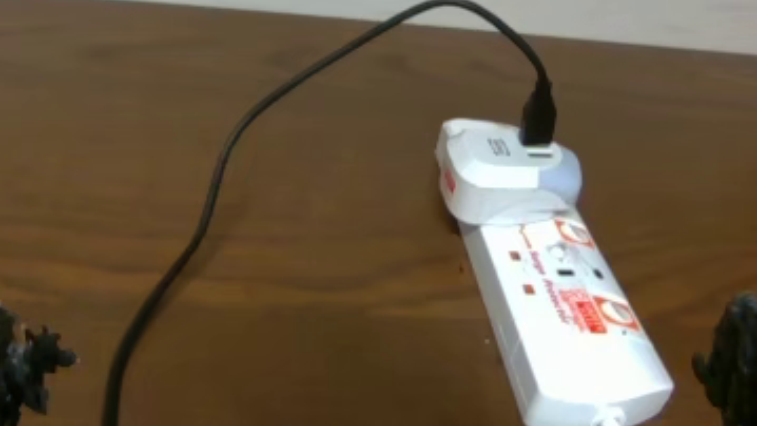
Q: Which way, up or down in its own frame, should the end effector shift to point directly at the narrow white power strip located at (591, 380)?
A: It's down.
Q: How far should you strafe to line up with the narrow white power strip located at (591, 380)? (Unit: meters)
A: 0.10 m right, approximately.
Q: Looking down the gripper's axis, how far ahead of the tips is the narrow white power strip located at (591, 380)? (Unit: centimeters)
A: Close to 14 cm.
